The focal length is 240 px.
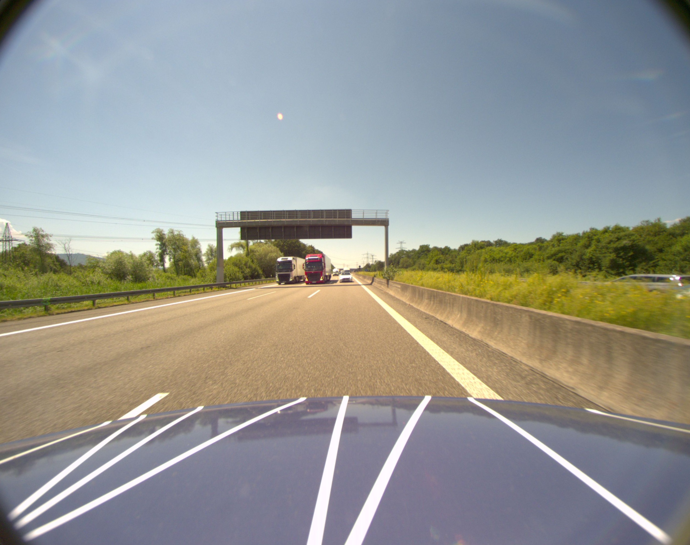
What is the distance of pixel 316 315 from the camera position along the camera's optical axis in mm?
9230

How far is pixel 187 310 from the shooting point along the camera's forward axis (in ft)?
38.5

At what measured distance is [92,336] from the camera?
706 cm

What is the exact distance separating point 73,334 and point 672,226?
102m

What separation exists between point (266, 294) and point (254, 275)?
29326mm

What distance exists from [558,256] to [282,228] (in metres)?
77.4

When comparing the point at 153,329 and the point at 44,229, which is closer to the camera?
the point at 153,329

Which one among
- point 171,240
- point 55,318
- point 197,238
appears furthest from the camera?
point 197,238

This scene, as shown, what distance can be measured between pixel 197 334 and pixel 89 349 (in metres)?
2.21

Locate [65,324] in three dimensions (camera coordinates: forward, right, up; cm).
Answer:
(907, -1050, -185)

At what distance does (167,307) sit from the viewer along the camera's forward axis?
13047mm

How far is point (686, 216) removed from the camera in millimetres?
61029

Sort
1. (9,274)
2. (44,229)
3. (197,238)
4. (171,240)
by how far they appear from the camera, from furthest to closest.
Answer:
(197,238) → (171,240) → (44,229) → (9,274)

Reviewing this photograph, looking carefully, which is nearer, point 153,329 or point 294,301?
point 153,329

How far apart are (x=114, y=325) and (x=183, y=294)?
43.7ft

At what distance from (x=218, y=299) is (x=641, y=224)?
98.4 meters

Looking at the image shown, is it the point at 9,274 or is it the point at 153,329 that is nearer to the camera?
the point at 153,329

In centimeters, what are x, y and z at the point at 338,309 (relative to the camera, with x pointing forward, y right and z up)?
(1059, -34, -148)

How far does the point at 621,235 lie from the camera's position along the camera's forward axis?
51622 millimetres

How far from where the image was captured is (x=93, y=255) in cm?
3356

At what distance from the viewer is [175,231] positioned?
60.3 m

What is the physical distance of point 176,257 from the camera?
59.1 metres

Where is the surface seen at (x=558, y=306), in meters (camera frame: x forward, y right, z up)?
(4.53, 3.96, -0.59)
